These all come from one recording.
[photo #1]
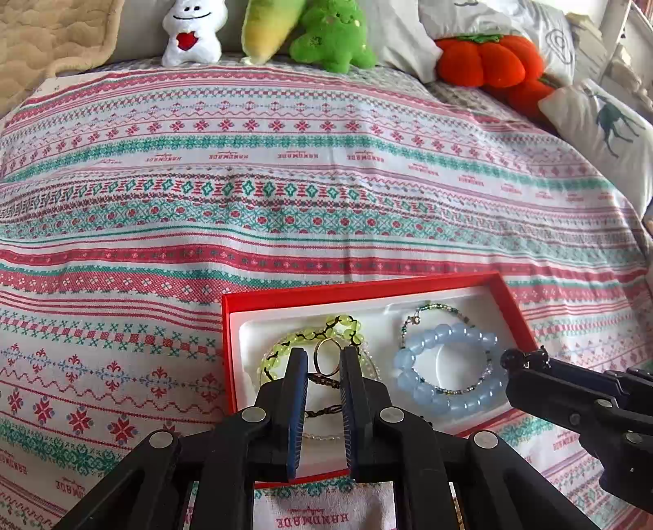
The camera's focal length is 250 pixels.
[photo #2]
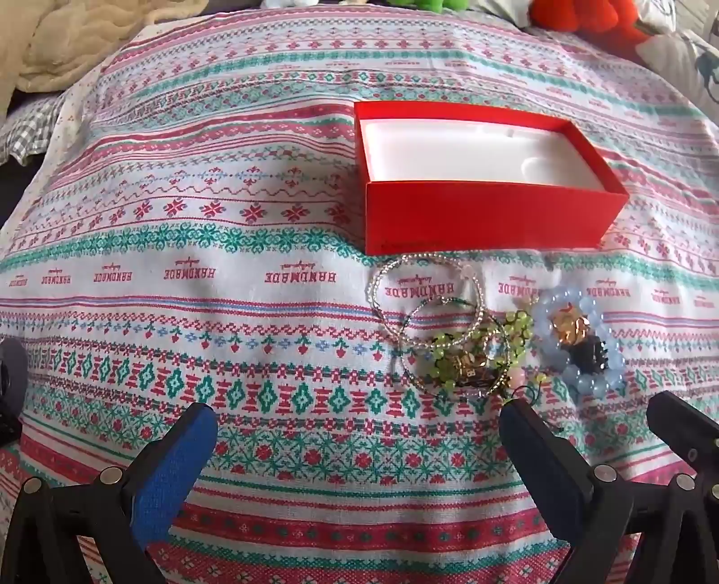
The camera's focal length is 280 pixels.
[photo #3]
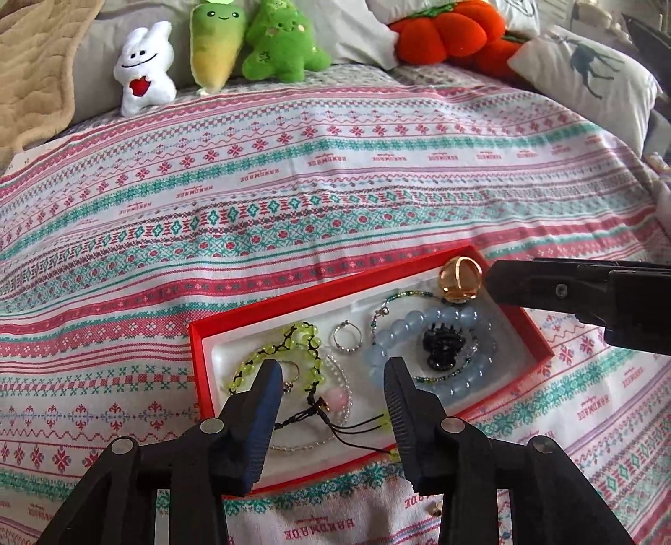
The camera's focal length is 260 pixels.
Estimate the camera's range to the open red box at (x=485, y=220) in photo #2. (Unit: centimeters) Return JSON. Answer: {"value_cm": 17.8}
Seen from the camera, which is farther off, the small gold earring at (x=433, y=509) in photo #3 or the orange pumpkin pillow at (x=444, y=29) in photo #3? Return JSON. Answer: {"value": "orange pumpkin pillow"}
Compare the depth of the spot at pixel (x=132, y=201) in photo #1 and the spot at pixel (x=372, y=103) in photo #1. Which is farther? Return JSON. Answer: {"value": "spot at pixel (x=372, y=103) in photo #1"}
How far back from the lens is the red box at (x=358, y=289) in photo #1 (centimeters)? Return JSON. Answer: {"value_cm": 16.2}
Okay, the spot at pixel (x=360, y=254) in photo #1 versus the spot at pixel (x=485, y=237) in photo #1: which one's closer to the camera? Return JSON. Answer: {"value": "spot at pixel (x=360, y=254) in photo #1"}
